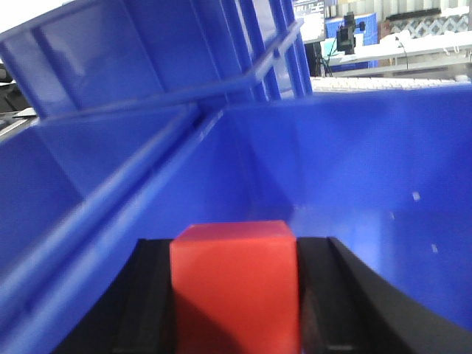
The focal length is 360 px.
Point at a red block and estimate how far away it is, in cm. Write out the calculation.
Pixel: (234, 272)
Edge pixels: (174, 291), (297, 287)
Size in pixels = √((297 - 174)² + (291 - 287)²) = 123 px
Actual size ≈ 3.3 cm
Distance = focal length × actual size / size in pixels = 360 × 3.3 / 123 = 9.7 cm
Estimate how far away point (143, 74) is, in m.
0.536
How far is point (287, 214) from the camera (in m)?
0.525
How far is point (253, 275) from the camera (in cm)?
9.6
